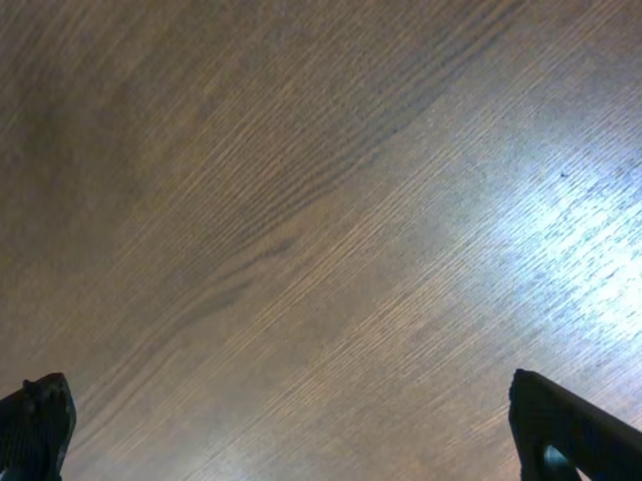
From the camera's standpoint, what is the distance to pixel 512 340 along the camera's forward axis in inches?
11.34

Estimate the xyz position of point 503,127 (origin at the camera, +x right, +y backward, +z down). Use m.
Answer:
(0.101, -0.250, -0.063)

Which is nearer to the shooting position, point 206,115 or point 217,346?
point 206,115

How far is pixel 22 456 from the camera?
7.8 cm

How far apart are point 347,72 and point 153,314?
188 millimetres

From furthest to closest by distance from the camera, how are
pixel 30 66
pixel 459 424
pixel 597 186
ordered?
1. pixel 459 424
2. pixel 597 186
3. pixel 30 66

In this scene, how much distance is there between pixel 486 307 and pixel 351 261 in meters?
0.091

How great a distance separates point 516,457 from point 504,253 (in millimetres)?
153

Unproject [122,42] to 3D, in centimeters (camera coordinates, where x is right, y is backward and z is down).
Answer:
(-10.8, -22.6, -10.8)

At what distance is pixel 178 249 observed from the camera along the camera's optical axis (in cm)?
26.0

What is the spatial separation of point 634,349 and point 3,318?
1.346 ft

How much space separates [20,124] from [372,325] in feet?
0.798

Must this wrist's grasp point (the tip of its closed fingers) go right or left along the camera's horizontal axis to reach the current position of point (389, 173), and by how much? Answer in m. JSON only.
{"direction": "right", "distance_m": 0.048}

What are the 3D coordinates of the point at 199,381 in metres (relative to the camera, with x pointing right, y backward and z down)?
(-0.082, -0.287, 0.095)

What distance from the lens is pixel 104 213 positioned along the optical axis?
0.252 meters

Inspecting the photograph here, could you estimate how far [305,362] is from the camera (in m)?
0.286

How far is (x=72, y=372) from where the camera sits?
28.1 centimetres

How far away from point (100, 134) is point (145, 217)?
54 mm

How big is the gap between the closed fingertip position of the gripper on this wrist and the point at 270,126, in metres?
0.179

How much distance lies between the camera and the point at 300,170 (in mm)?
251

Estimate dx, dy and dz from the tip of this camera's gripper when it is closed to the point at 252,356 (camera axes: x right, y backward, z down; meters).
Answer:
(-0.037, -0.188, 0.042)

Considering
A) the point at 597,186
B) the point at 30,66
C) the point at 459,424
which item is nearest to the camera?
the point at 30,66

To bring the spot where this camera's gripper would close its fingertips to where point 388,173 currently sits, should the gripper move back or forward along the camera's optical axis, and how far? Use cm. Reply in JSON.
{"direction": "forward", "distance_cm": 15.9}

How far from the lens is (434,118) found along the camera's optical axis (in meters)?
0.247

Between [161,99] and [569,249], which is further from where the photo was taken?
[569,249]

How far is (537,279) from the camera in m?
0.277

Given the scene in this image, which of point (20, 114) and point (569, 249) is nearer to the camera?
point (20, 114)
